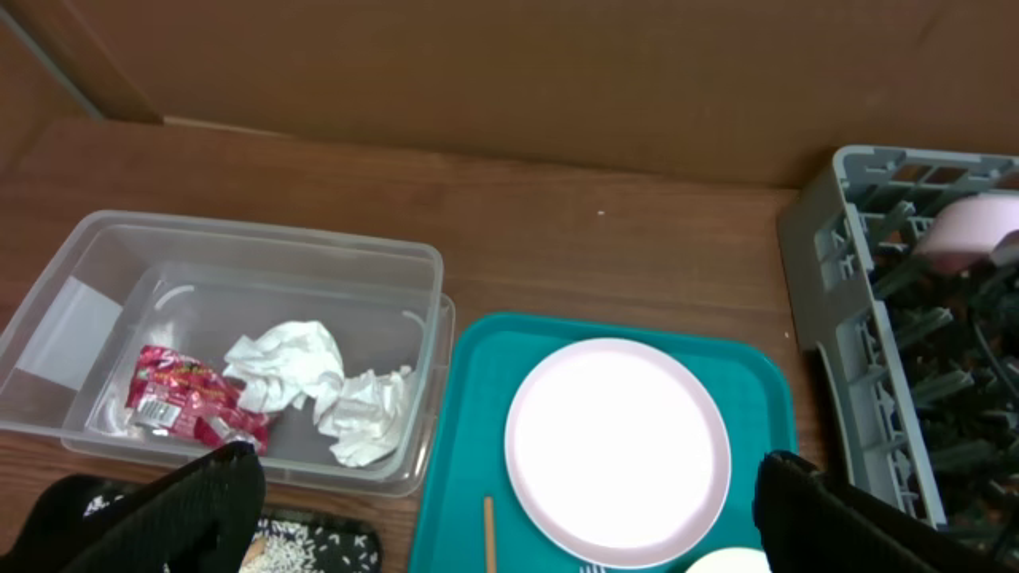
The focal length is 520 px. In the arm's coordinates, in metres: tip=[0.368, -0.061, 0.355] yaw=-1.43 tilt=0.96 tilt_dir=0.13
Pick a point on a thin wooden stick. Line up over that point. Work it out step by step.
Thin wooden stick: pixel (489, 503)
Spot straight below the gripper: (495, 549)
Offset right in the image ≈ -0.006 m
Offset up in the image ≈ 0.033 m
Image right, in the arm's axes = (cos(yaw), sin(yaw)) = (cos(-1.43), sin(-1.43)) = (0.140, -0.990)
Image up, in the arm's axes = (-sin(yaw), cos(yaw)) = (0.990, 0.140)
Move = offset right × image right + offset up × image up = -0.006 × (0.140, -0.990) + 0.033 × (0.990, 0.140) = (0.032, 0.011) m
Goal = tip + move = (0.368, -0.061) + (0.032, 0.011) = (0.400, -0.050) m
Distance to move = √(0.032² + 0.011²) = 0.034 m
Lined up before moving (within 0.02 m)? 0.034 ≥ 0.02, so no
